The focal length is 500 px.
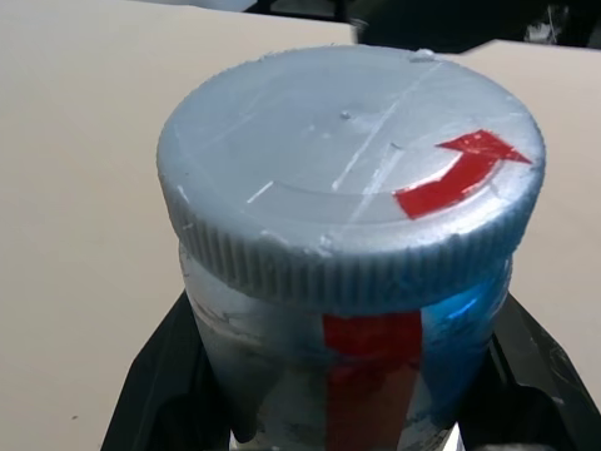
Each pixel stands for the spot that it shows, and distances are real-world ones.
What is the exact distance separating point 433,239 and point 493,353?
0.139 feet

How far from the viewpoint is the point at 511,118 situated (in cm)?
7.4

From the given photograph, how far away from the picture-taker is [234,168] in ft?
0.224

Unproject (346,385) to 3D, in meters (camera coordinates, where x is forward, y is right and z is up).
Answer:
(0.072, 0.007, -0.024)

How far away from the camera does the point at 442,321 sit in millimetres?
68

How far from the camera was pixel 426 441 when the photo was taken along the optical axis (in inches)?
3.52

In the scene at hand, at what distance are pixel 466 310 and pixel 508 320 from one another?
0.029m

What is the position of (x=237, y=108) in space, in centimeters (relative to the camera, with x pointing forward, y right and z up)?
(7.8, -1.0, 1.8)

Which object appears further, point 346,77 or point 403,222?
point 346,77

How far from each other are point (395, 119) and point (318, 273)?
0.099ft

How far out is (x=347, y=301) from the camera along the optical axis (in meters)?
0.062

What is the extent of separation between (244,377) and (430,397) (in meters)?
0.030

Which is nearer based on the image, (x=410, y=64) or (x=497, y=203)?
(x=497, y=203)

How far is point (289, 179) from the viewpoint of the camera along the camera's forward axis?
6.8cm

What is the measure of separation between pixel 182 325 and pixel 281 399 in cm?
2.8

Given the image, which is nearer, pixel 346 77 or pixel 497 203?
pixel 497 203

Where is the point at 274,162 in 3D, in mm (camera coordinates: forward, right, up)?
(70, -4, 9)

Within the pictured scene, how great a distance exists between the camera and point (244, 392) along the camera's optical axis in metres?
0.084

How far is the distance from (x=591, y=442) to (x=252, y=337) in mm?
51

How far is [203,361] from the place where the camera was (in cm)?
8.9

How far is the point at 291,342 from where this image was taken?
0.070 meters
